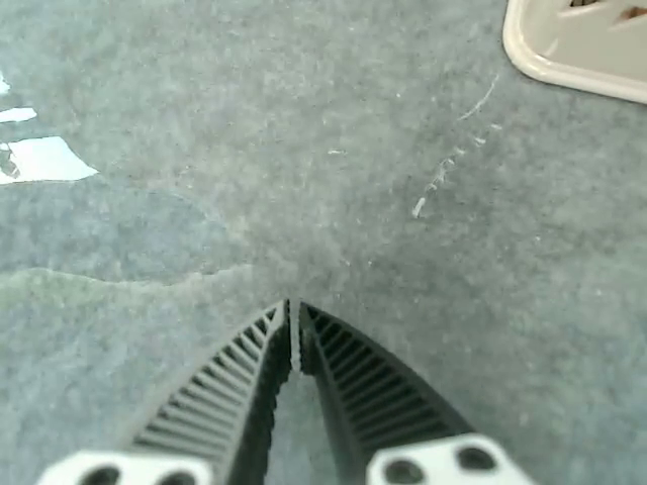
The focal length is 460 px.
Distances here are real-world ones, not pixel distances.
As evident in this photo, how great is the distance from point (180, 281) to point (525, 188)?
126mm

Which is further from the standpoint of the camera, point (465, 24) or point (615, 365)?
point (465, 24)

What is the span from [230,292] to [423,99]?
10.1 cm

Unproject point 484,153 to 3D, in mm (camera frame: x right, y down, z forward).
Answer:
(60, -33, 168)

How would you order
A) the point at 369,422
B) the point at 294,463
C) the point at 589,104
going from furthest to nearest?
1. the point at 589,104
2. the point at 294,463
3. the point at 369,422

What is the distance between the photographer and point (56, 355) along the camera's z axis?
15.0 cm

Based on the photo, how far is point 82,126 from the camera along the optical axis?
0.171 metres

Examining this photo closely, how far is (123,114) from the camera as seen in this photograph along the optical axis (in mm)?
172

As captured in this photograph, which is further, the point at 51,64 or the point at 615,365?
the point at 51,64

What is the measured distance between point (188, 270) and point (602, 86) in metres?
0.168

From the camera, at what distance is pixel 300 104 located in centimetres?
17.3

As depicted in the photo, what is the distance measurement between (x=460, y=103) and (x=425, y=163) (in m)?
0.028

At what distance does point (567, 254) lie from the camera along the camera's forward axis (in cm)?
15.8

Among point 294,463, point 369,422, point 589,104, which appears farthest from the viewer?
point 589,104

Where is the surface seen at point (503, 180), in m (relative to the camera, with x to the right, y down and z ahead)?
(0.065, -0.022, 0.165)

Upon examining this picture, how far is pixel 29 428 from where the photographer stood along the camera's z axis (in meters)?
0.144

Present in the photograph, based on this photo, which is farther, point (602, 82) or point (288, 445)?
point (602, 82)

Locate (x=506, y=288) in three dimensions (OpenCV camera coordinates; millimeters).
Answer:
(63, 16, 155)

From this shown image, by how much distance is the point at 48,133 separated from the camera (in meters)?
0.170

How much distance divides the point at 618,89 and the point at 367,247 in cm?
11.5

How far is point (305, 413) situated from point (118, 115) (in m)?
0.127

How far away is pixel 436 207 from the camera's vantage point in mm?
163

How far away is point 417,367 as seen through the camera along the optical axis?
0.149 m
